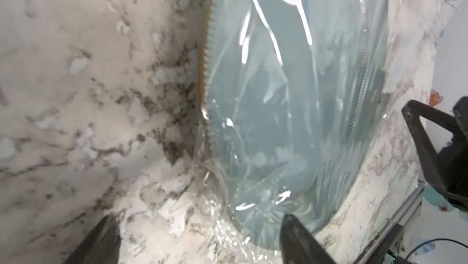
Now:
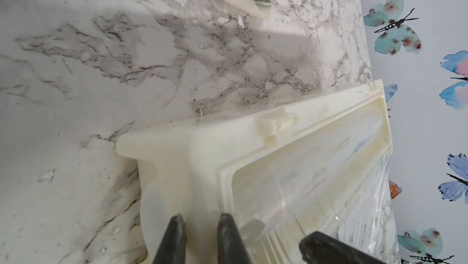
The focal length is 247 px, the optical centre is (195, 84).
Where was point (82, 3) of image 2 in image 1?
out of view
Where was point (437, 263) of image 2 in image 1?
hidden
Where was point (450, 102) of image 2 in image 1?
out of view
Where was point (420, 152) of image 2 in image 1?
out of view
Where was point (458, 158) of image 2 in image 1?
out of view
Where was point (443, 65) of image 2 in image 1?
out of view
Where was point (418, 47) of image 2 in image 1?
out of view
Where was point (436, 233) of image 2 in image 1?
out of view
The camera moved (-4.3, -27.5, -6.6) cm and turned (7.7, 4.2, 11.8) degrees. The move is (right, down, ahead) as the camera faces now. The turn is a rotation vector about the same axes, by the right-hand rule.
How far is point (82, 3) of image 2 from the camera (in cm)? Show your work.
In image 1: out of view, so can't triangulate
Depth ≈ 14.7 cm
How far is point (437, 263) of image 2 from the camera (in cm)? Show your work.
In image 1: hidden, so can't triangulate
Depth ≈ 61.7 cm
